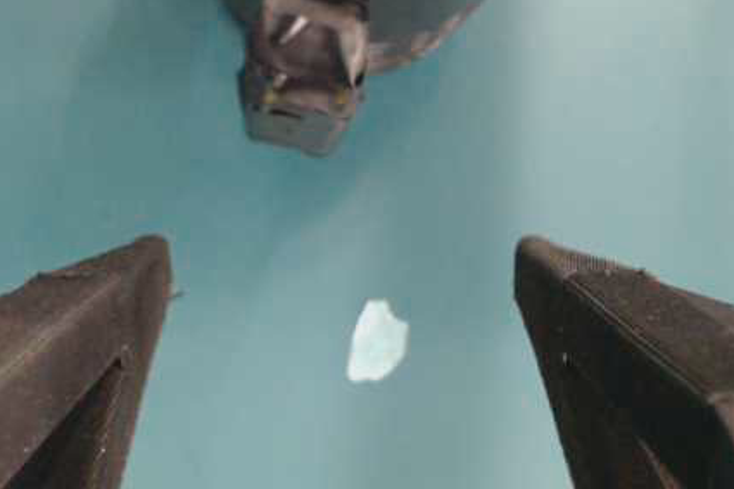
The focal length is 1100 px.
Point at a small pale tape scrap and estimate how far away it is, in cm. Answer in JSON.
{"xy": [379, 342], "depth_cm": 24.4}
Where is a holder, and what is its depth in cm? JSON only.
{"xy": [418, 7], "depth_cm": 20.0}
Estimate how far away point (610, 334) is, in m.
0.13
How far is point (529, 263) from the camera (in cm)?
15.8
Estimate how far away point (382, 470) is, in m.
0.24
